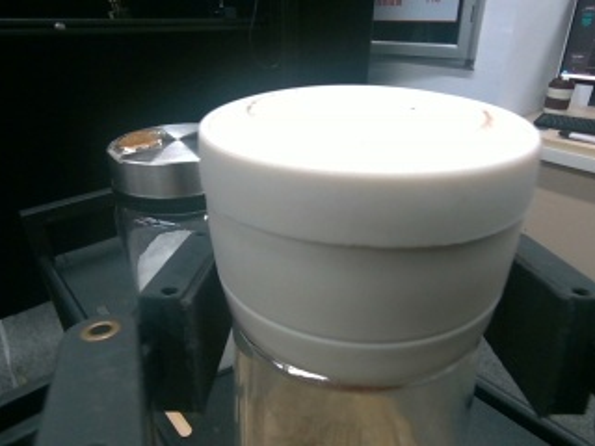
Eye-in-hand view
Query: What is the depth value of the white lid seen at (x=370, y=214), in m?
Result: 0.053 metres
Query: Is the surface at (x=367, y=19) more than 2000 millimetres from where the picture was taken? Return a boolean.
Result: False
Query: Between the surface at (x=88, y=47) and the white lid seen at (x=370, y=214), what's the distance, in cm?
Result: 127.4 centimetres
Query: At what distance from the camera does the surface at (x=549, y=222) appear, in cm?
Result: 106.5 centimetres
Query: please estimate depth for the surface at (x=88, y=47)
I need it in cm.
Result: 109.5 centimetres
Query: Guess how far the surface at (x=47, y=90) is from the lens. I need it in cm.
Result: 108.6 centimetres
